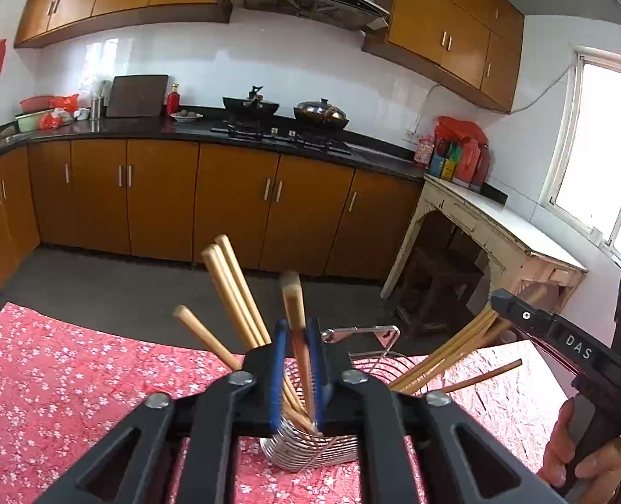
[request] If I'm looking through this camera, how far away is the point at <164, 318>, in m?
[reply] 1.066m
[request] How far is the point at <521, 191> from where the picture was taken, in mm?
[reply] 1377mm
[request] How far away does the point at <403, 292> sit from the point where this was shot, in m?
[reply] 1.431m
